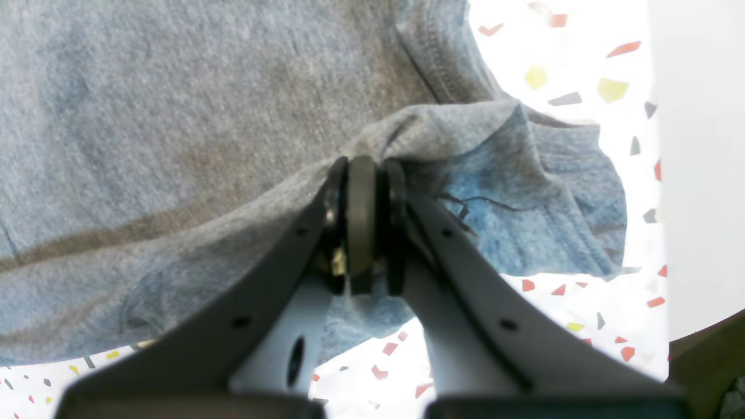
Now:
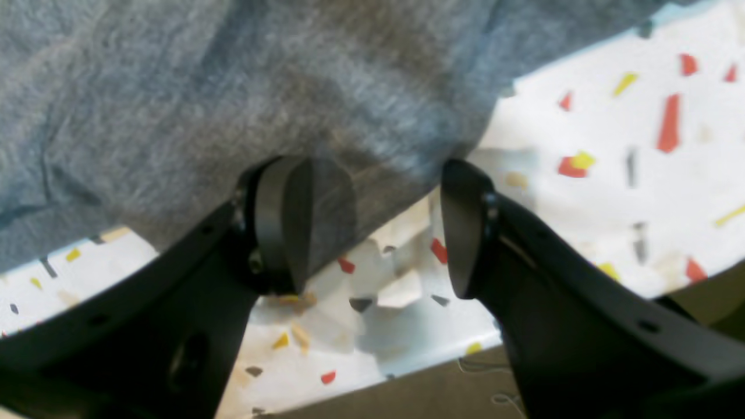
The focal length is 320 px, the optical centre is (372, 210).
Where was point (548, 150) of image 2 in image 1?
hidden
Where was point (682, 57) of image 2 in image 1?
[522, 282]
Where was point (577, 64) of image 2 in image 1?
hidden
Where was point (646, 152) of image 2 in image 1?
hidden
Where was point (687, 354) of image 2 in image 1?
on the gripper
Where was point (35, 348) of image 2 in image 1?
on the gripper
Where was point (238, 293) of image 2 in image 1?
on the gripper
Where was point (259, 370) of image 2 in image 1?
out of view
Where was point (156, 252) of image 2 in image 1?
hidden
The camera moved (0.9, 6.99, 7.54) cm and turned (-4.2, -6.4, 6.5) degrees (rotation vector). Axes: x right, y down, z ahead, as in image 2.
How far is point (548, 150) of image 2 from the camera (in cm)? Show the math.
Same point in image 1: hidden, so can't triangulate
Estimated depth: about 11.8 cm
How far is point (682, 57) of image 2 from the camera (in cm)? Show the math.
Same point in image 1: (522, 282)
Lens distortion: small
Without the rotation = (522, 282) rotated by (4.2, 6.4, -6.5) degrees = (572, 241)
Parallax in y = 241 - 57 = 184 px
Pixels from centre = 241 - 210 = 31 px
Depth = (focal length * move down - pixels from centre * move ahead) / parallax = (320 * 6.99 - 31 * 7.54) / 184 = (2236.8 - 233.74) / 184 = 2003.06 / 184 = 10.9 cm
